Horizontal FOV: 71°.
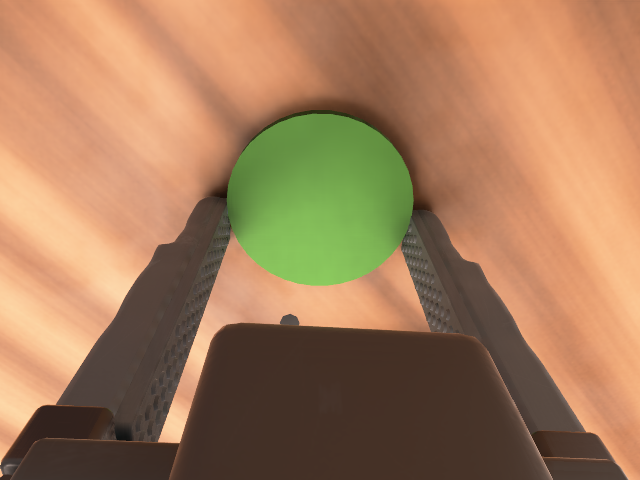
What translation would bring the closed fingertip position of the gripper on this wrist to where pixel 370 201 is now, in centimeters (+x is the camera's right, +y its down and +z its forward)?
(1.9, -0.8, -1.0)

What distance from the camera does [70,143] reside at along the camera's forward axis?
15.3 centimetres

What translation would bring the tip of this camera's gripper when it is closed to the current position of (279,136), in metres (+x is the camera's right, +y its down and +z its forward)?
(-0.013, -0.028, -0.022)

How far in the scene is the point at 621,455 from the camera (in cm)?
23.4

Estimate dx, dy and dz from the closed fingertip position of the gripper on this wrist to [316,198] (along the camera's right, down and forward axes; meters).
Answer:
(0.000, -0.009, -0.011)

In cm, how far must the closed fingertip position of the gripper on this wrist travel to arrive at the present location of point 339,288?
3.1

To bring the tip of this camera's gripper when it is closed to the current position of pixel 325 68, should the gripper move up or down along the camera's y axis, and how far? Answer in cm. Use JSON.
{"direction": "up", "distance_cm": 4.9}

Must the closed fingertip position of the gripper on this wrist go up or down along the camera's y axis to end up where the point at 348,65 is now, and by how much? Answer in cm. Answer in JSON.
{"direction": "up", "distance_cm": 5.0}

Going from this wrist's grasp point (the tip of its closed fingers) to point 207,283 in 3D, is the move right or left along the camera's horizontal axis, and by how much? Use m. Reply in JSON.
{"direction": "left", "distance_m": 0.032}

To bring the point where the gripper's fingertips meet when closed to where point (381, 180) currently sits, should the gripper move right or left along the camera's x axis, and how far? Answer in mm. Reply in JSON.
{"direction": "right", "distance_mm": 22}

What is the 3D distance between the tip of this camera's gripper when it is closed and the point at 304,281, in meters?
0.02

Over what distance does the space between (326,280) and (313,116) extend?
0.06 m

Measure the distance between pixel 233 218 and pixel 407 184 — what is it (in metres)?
0.06

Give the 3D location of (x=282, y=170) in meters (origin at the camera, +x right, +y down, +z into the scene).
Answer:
(-0.013, -0.024, 0.152)

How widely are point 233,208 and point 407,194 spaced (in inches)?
2.42

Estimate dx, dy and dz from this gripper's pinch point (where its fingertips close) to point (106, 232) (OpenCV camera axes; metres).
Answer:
(-0.080, 0.003, 0.001)

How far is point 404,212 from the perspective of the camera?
16.0 cm

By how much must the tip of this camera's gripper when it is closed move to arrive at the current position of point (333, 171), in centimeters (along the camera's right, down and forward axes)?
(0.5, -1.7, -1.6)

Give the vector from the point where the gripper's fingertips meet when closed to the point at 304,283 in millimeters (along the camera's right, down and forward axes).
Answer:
(-5, 23, 5)

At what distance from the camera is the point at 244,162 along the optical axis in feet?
0.49
